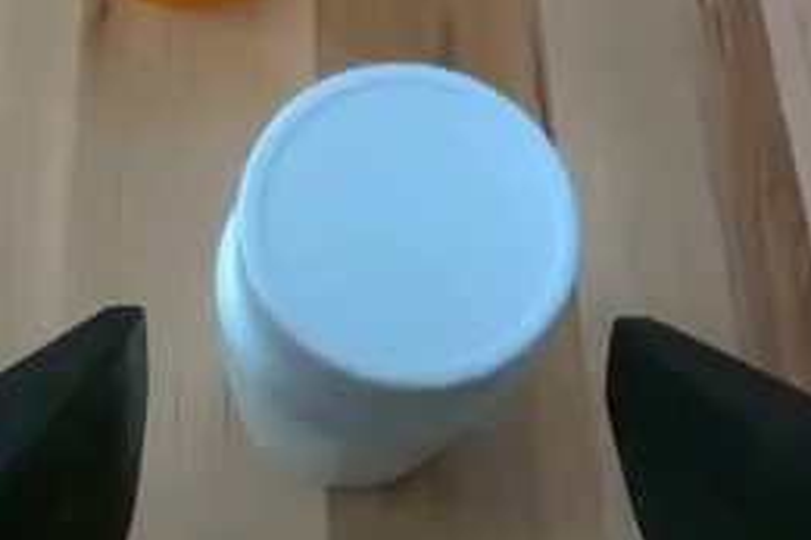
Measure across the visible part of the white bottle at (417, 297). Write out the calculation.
True size ≈ 3.3 cm
Endpoints: (244, 179), (522, 368)
Size in the image = sqrt((522 - 244)^2 + (368 - 179)^2) = 336 px
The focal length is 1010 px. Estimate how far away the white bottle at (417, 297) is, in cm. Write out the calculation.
Distance from the camera = focal length * true size / size in the image = 1010 * 3.3 / 336 = 9.9 cm
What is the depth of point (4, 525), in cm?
7.2
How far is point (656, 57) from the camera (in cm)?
19.2
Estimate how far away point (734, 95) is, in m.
0.190
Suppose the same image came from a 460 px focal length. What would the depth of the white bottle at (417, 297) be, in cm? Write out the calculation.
Distance from the camera = focal length * true size / size in the image = 460 * 3.3 / 336 = 4.5 cm
